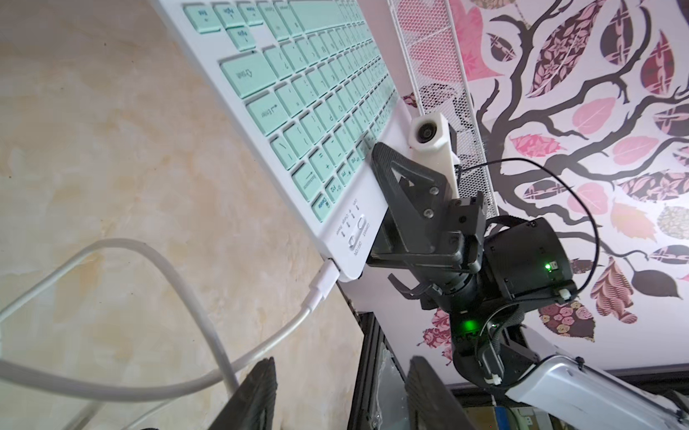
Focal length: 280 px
Pick the nearer of point (535, 102) and point (507, 271). -> Point (507, 271).
Pick the nearer of point (152, 110) and point (390, 28). -> Point (152, 110).
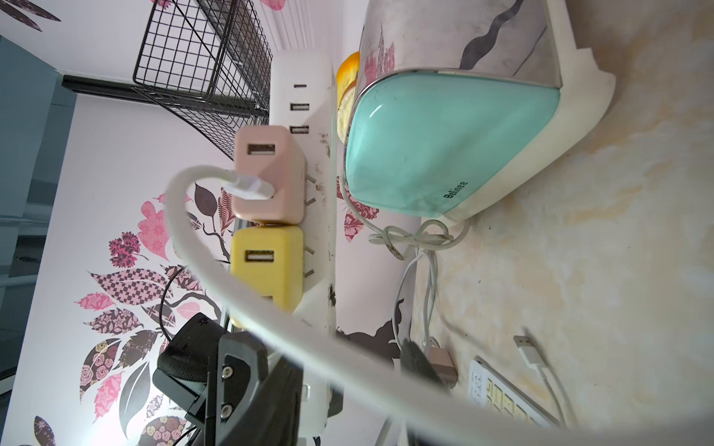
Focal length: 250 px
Pick the nearer of point (155, 372) and point (610, 15). -> Point (610, 15).
Pick the nearer of point (400, 279) and point (247, 230). -> Point (247, 230).
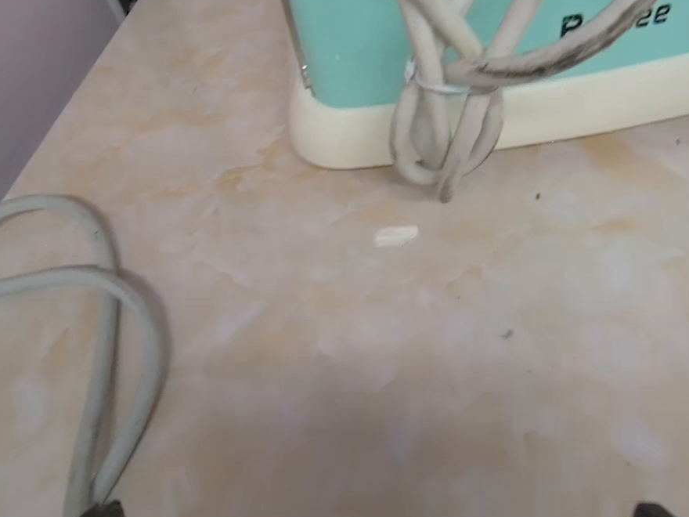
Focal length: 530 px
Pick the nearer of point (636, 131) and point (376, 52). -> Point (376, 52).
Pick the nearer of point (68, 218) and point (544, 403). -> Point (544, 403).
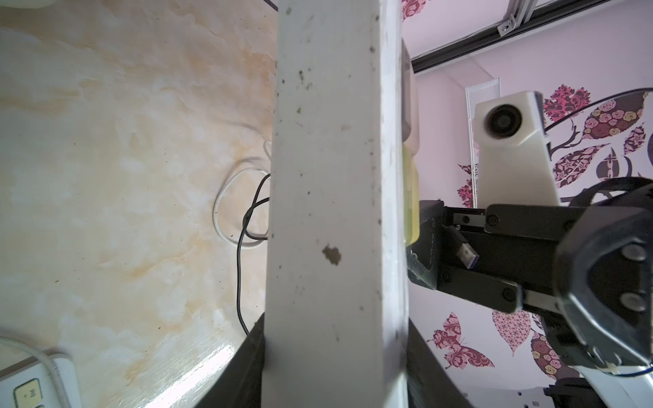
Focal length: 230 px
Pick the nearer of point (548, 370) and point (115, 42). -> Point (115, 42).
Pick the nearer of point (76, 361) and point (249, 255). -> Point (76, 361).
